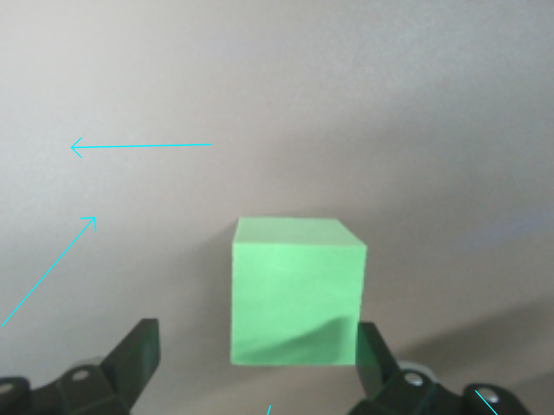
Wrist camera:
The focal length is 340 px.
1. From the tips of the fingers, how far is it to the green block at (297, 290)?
3.7cm
